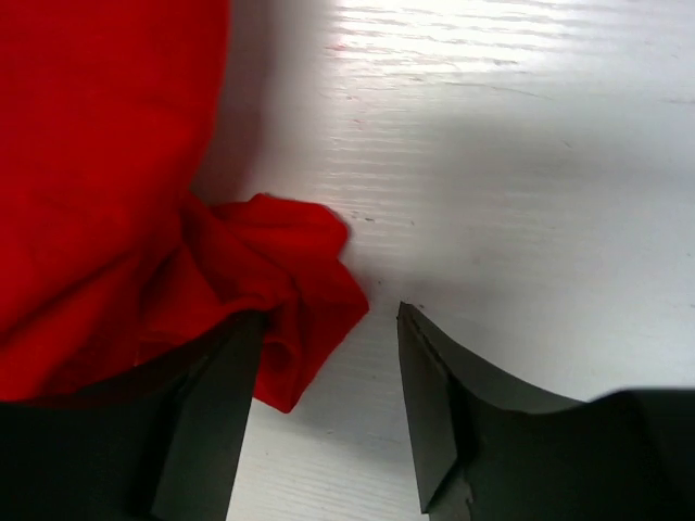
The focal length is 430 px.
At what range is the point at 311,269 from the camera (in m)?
0.145

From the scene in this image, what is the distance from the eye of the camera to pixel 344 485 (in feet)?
0.613

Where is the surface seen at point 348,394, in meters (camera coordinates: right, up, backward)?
(0.000, -0.050, -0.168)

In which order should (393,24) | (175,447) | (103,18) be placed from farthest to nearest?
(393,24), (103,18), (175,447)

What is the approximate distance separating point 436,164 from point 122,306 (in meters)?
0.100

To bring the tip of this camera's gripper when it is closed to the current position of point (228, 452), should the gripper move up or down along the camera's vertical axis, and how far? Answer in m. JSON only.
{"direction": "down", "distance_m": 0.029}

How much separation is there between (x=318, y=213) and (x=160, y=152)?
0.175 feet

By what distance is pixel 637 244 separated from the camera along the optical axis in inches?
4.93

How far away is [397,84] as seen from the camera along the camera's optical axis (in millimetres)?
123

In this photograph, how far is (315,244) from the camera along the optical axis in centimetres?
14.1

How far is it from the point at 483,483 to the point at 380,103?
104 millimetres

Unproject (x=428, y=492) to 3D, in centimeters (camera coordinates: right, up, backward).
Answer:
(1.8, -4.9, -9.3)

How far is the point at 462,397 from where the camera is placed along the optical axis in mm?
71

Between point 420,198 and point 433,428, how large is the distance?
0.238ft

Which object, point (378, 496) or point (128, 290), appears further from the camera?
point (378, 496)

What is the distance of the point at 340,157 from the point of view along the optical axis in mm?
135

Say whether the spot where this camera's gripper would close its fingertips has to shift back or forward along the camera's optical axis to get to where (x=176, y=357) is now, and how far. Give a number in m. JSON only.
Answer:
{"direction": "back", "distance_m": 0.056}

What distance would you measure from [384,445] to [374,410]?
0.018 m

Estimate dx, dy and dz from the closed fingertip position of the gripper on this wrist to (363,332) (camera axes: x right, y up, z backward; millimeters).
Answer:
(12, -7, -7)

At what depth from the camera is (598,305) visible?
0.440 feet

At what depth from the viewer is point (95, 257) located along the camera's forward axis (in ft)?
0.334

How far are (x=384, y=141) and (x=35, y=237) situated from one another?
0.095 meters

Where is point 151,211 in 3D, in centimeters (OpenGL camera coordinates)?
(-5.0, 1.4, -10.8)

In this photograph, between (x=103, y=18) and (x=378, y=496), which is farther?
(x=378, y=496)

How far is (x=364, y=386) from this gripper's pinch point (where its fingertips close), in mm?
36

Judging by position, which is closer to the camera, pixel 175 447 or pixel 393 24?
pixel 175 447

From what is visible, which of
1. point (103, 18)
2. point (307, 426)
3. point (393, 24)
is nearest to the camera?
point (103, 18)
